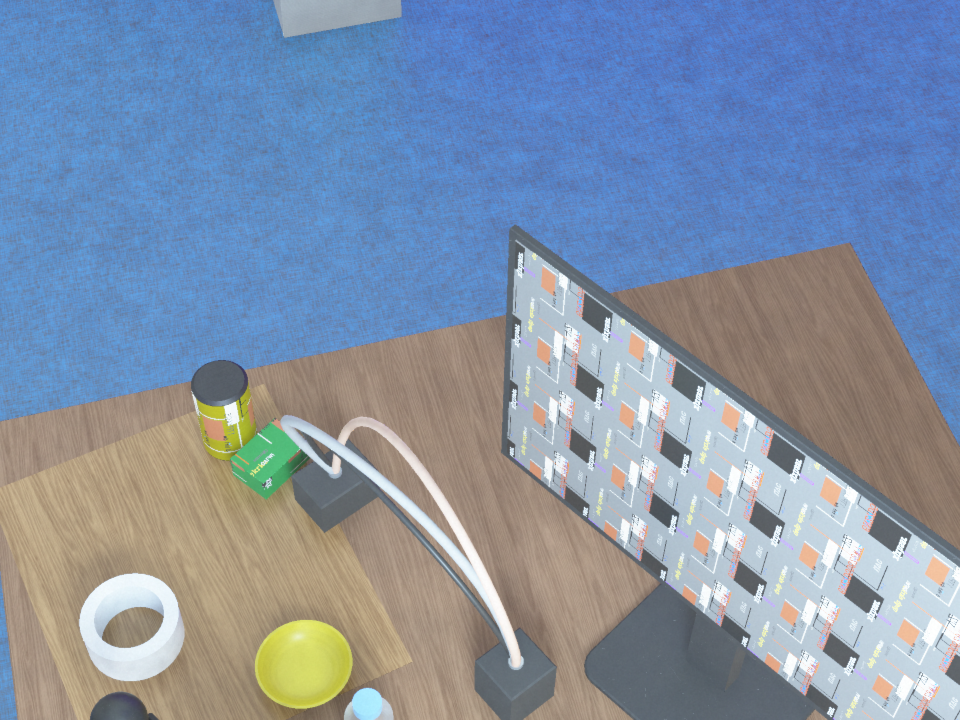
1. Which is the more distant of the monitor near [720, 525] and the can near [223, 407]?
The can
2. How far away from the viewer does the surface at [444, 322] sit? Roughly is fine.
Roughly 3.2 m
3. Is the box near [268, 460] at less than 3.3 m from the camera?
Yes
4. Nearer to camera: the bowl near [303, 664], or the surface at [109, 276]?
The bowl near [303, 664]
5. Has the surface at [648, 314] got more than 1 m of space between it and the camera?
Yes
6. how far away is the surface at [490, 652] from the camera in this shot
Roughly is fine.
Roughly 1.8 m
